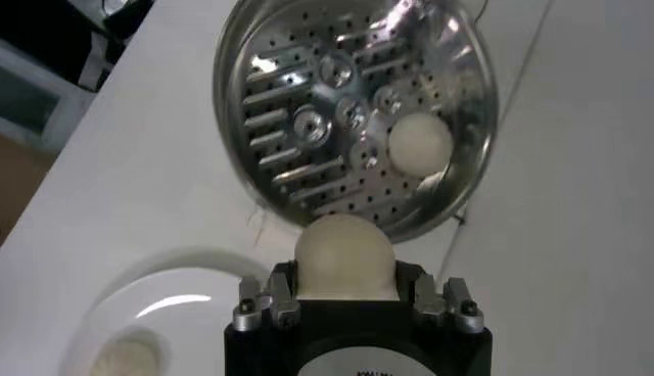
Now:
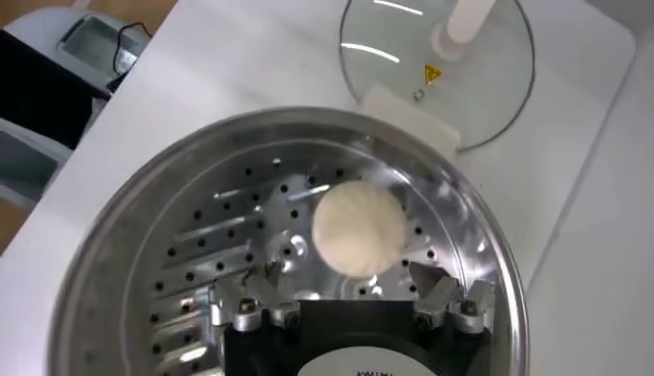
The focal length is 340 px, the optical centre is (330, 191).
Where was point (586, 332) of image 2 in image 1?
[532, 178]
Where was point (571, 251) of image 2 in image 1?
[521, 120]
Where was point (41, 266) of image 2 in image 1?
[116, 124]
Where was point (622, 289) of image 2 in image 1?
[557, 148]
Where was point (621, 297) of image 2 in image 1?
[556, 154]
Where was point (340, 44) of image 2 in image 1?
out of view
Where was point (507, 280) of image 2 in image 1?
[485, 67]
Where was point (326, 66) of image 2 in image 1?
out of view
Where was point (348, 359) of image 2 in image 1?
on the gripper
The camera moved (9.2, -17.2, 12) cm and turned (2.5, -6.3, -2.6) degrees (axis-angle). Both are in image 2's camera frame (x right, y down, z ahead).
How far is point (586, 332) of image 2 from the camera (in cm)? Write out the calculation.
Match in image 1: (532, 178)
Lens distortion: small
With the camera's turn undone = (532, 178) rotated by (-2.5, 6.3, 2.6) degrees = (586, 203)
Shift in y = 203 - 332 = -129 px
Pixels from centre = 203 - 191 = 12 px
Depth = (focal length · move down - pixels from centre · move ahead) / shift = (340 · (-17.2) - 12 · 12) / (-129) = (-5848 - 144) / (-129) = -5992 / (-129) = 46.4 cm
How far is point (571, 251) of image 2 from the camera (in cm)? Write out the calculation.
Match in image 1: (521, 120)
Lens distortion: small
With the camera's turn undone = (521, 120) rotated by (-2.5, 6.3, 2.6) degrees = (575, 141)
Shift in y = 141 - 251 = -110 px
Pixels from centre = 141 - 191 = -50 px
Depth = (focal length · move down - pixels from centre · move ahead) / shift = (340 · (-17.2) - (-50) · 12) / (-110) = (-5848 - (-600)) / (-110) = -5248 / (-110) = 47.7 cm
